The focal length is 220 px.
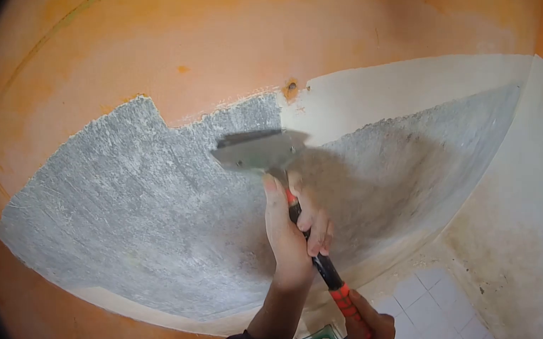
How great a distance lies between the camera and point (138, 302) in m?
0.464

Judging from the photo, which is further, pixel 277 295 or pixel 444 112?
pixel 444 112

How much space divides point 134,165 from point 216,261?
28.3 cm

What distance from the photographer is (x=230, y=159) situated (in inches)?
8.82

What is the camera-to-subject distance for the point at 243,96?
0.216 metres

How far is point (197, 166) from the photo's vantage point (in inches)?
9.95

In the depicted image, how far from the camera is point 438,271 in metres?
1.576

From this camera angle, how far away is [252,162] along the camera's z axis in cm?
23.0

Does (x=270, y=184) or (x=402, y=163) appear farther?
(x=402, y=163)

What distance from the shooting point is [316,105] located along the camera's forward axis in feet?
0.818

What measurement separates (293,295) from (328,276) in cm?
6.2

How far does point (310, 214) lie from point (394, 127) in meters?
0.227

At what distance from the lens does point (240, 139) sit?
9.32 inches

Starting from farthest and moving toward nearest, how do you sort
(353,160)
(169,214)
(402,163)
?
1. (402,163)
2. (353,160)
3. (169,214)

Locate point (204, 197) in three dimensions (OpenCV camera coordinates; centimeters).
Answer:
(-9.3, 3.8, 29.1)

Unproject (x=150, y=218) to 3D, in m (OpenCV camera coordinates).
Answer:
(-0.180, 0.071, 0.281)

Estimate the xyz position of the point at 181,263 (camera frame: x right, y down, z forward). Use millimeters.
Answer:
(-186, 187, 385)

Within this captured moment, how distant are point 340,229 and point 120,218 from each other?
0.478 metres

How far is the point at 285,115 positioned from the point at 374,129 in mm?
155

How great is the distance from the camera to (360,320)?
208 mm

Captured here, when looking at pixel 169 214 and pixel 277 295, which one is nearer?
pixel 277 295

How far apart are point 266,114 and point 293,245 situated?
0.469 ft

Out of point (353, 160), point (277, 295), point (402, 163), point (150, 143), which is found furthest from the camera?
point (402, 163)
